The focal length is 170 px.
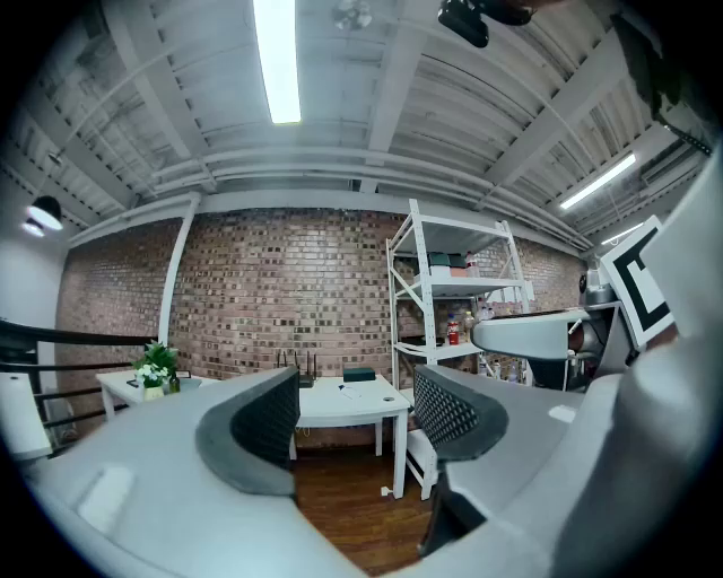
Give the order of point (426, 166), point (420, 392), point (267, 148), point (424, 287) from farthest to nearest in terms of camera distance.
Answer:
point (426, 166)
point (267, 148)
point (424, 287)
point (420, 392)

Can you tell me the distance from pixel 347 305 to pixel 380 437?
1.174m

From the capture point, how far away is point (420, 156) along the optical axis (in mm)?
1593

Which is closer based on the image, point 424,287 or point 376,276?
point 424,287

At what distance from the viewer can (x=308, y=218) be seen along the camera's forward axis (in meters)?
1.576

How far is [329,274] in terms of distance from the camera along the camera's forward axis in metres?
1.480

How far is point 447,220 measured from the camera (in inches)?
41.57

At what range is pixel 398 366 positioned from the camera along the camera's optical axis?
1333mm

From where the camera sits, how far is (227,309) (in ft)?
4.102

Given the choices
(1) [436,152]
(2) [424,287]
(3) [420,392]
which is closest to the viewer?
(3) [420,392]

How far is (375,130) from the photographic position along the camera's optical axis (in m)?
1.094

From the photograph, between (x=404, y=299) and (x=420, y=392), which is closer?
(x=420, y=392)

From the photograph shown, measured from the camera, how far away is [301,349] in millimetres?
1292

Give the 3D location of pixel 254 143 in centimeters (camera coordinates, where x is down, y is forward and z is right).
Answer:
(-145.4, 127.7, -108.5)

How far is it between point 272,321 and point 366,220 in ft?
4.245

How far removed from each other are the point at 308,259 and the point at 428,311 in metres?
1.091

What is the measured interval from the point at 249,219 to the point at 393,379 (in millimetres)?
2021

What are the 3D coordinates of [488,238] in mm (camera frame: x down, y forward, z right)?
(-405, 1251, 1109)

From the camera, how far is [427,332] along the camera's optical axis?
86.1 cm

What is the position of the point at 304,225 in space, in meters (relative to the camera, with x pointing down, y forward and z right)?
(-0.582, 1.551, -0.542)

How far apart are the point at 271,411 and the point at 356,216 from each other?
5.836 ft

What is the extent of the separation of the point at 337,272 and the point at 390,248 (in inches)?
21.73

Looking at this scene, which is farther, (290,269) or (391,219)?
(391,219)
